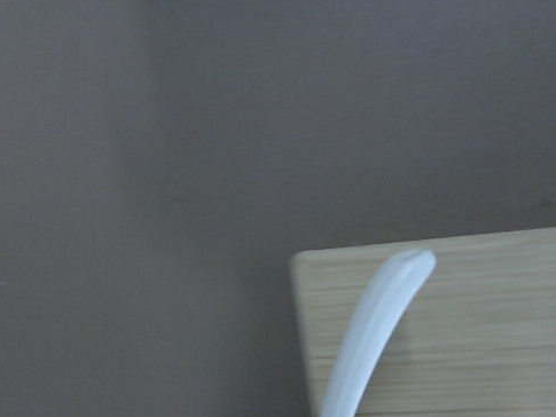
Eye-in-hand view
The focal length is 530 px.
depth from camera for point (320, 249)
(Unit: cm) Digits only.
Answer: 22.5
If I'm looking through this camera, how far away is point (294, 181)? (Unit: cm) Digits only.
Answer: 22.7
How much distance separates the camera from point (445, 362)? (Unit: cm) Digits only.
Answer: 20.0
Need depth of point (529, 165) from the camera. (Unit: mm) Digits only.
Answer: 207
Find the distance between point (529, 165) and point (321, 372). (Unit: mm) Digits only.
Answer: 115
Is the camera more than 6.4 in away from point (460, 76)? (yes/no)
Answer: yes
